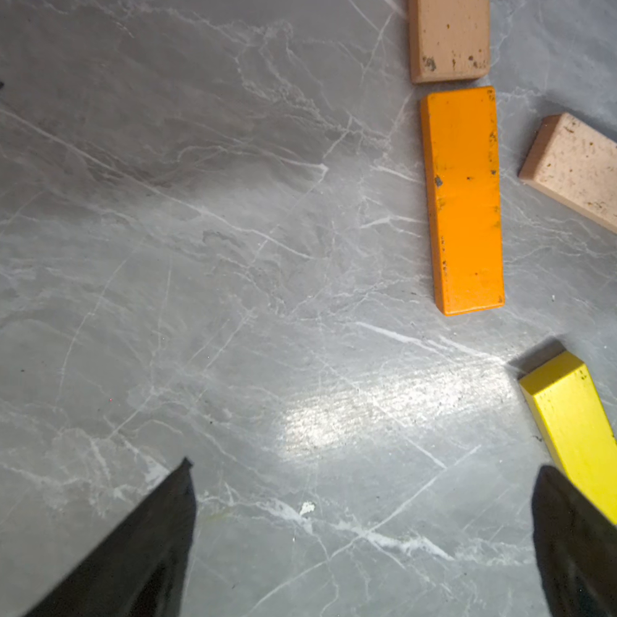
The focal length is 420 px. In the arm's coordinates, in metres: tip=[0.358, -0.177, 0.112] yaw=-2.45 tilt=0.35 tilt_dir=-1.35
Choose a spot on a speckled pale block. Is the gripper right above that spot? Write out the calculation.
Speckled pale block: pixel (580, 167)
Spot straight below the gripper: (334, 339)
Offset right in the image ≈ 0.105 m
Offset up in the image ≈ 0.072 m
Image right, in the arm's axes = (cos(yaw), sin(yaw)) = (cos(-2.45), sin(-2.45)) = (-0.770, -0.638)
Image up, in the arm's axes = (-sin(yaw), cos(yaw)) = (0.638, -0.770)
Move = offset right * image right + offset up * image up = 0.105 * (-0.770, -0.638) + 0.072 * (0.638, -0.770) = (-0.035, -0.122) m
Target = tip + move = (0.358, -0.177) + (-0.035, -0.122) = (0.323, -0.299) m
Distance to move = sqrt((-0.035)^2 + (-0.122)^2) = 0.127 m
Lined up (within 0.02 m)? 0.127 >= 0.02, so no
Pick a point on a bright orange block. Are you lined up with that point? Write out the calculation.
Bright orange block: pixel (456, 113)
Spot straight below the gripper: (334, 339)
Offset right in the image ≈ 0.049 m
Offset up in the image ≈ 0.091 m
Image right, in the arm's axes = (cos(yaw), sin(yaw)) = (cos(-2.45), sin(-2.45)) = (-0.770, -0.638)
Image up, in the arm's axes = (-sin(yaw), cos(yaw)) = (0.638, -0.770)
Move = offset right * image right + offset up * image up = 0.049 * (-0.770, -0.638) + 0.091 * (0.638, -0.770) = (0.020, -0.101) m
Target = tip + move = (0.358, -0.177) + (0.020, -0.101) = (0.378, -0.278) m
Distance to move = sqrt(0.020^2 + (-0.101)^2) = 0.103 m
Lined up (within 0.02 m)? 0.103 >= 0.02, so no
